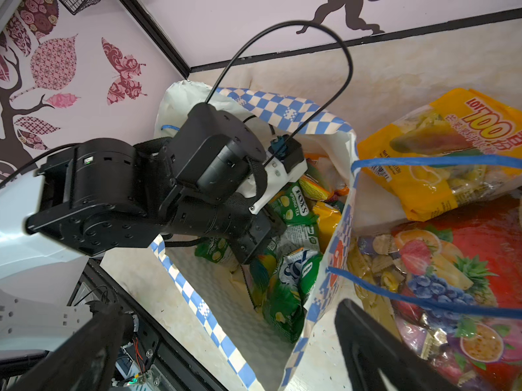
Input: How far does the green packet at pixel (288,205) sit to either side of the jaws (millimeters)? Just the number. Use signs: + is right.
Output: +93
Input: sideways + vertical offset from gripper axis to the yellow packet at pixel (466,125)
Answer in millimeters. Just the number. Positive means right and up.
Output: [+315, +25]
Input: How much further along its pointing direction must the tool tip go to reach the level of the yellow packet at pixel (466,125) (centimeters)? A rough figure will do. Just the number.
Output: 23
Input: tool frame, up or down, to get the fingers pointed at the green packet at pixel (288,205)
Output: down
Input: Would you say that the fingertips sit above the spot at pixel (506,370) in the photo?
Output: yes
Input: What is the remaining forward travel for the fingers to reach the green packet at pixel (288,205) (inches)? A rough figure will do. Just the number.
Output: 9
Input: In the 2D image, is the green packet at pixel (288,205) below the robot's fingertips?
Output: no
